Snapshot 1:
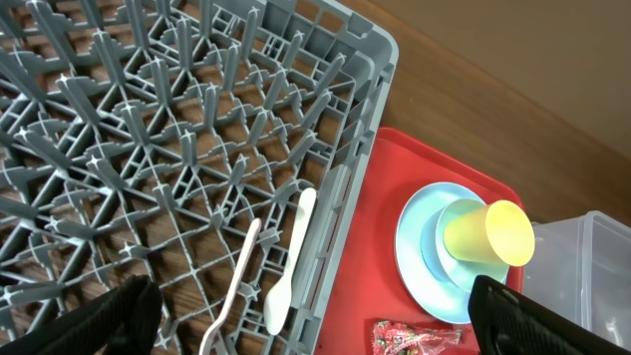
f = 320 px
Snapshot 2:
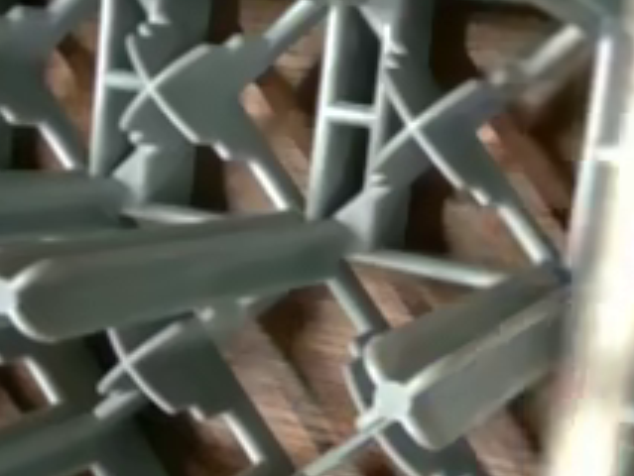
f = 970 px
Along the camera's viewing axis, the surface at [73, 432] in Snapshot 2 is 21.8cm out.
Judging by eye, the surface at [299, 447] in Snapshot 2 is 21.5cm from the camera.
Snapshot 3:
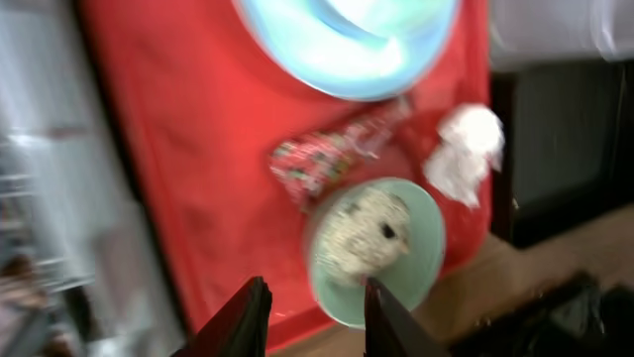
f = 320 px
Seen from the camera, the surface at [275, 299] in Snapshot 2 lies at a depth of 21.2cm.
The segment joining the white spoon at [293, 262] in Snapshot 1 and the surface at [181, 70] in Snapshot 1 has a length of 25.4cm.
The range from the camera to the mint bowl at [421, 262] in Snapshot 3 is 28.3cm.
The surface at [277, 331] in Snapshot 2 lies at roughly 21.3cm from the camera.
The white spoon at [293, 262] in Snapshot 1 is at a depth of 34.4cm.
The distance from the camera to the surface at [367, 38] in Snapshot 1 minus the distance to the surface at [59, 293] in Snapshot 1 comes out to 10.7cm.
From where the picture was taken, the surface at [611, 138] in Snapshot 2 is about 16.4cm away.
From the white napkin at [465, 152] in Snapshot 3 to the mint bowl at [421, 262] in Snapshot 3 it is 10.4cm.
